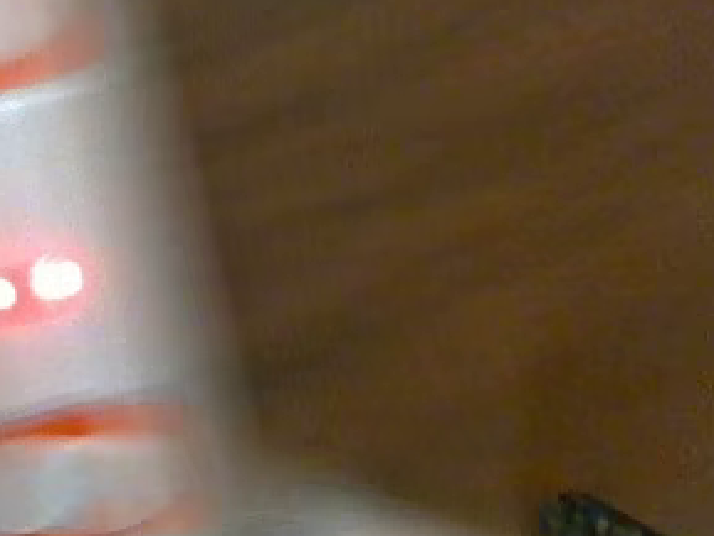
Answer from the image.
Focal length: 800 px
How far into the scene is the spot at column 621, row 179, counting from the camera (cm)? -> 10.3 cm
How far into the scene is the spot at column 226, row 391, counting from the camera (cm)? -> 10.7 cm
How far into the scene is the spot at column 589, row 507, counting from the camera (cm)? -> 10.2 cm
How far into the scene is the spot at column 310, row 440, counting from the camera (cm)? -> 10.7 cm
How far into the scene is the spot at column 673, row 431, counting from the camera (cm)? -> 10.4 cm
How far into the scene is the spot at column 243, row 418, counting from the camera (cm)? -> 10.7 cm
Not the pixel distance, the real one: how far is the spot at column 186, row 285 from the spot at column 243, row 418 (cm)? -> 2.0 cm
